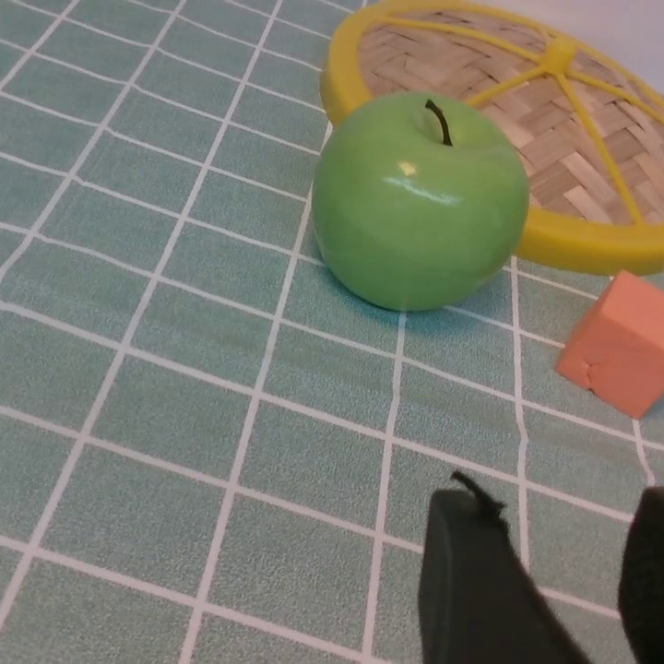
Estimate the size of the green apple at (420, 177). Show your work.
Real span ≈ 7.9 cm
Edges: (420, 92), (420, 310)
Span in pixels = 310 - 92 = 218 px
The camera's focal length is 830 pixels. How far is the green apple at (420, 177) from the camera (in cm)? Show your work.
Distance = focal length × real span / span in pixels = 830 × 7.9 / 218 = 30.1 cm
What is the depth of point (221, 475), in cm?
25.8
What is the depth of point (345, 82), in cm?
40.9
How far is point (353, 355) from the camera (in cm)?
30.7
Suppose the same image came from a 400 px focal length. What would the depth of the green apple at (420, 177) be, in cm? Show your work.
Distance = focal length × real span / span in pixels = 400 × 7.9 / 218 = 14.5 cm
